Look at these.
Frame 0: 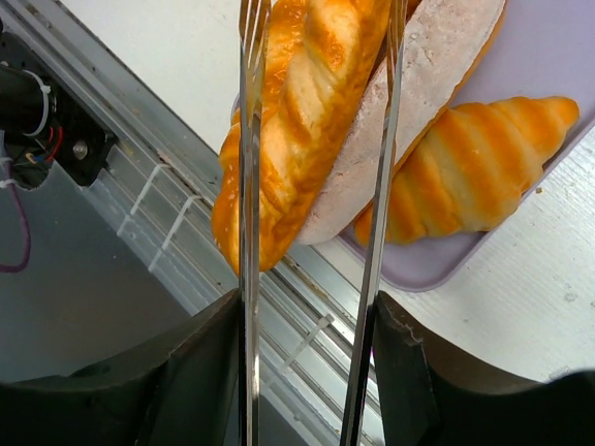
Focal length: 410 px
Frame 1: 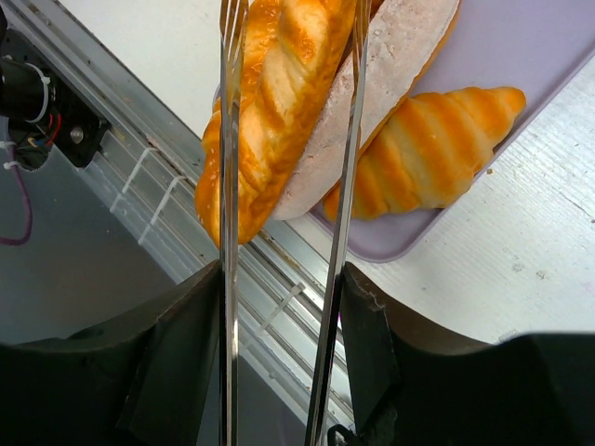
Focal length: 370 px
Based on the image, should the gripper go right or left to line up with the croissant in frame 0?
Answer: Right
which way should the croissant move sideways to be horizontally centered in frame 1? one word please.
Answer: Left
